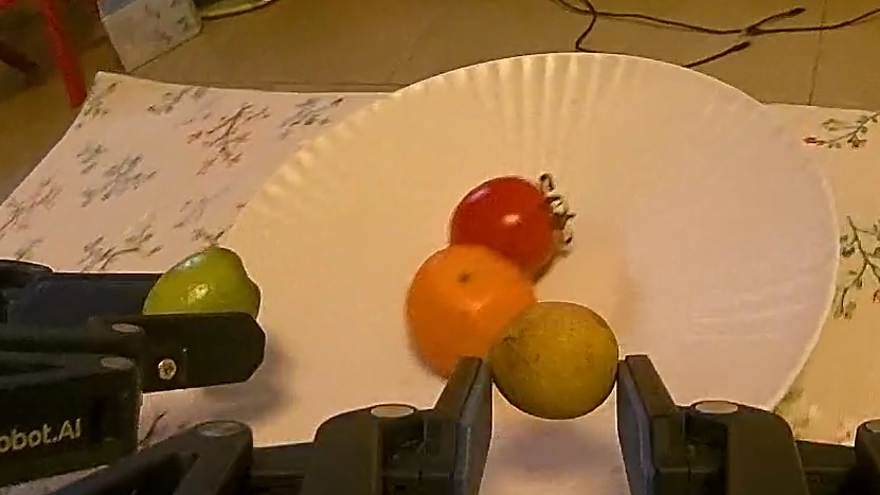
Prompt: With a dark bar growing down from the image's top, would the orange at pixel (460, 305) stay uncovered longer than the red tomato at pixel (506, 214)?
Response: yes

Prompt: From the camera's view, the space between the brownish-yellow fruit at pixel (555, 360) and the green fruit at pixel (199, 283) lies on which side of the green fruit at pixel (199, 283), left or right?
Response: right

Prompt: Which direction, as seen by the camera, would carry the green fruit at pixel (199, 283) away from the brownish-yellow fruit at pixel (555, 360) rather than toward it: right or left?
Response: left

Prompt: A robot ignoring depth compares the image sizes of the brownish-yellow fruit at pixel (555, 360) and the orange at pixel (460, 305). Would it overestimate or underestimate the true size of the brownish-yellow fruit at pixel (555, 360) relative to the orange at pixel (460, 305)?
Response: overestimate

